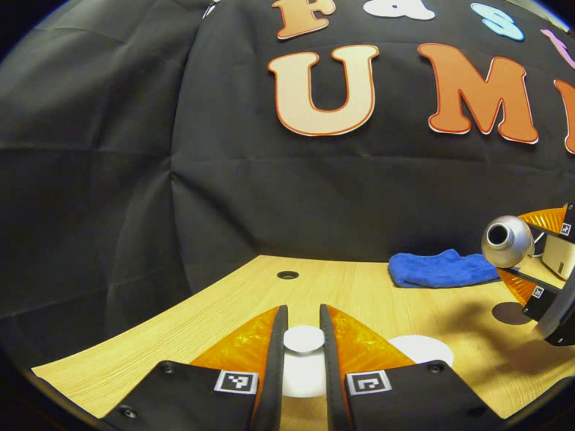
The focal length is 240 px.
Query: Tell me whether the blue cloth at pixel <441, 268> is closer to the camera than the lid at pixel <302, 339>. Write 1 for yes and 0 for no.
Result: 0
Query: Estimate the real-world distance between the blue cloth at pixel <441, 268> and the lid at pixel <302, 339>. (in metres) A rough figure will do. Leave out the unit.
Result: 0.53
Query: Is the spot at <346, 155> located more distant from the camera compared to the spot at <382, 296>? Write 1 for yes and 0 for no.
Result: 1
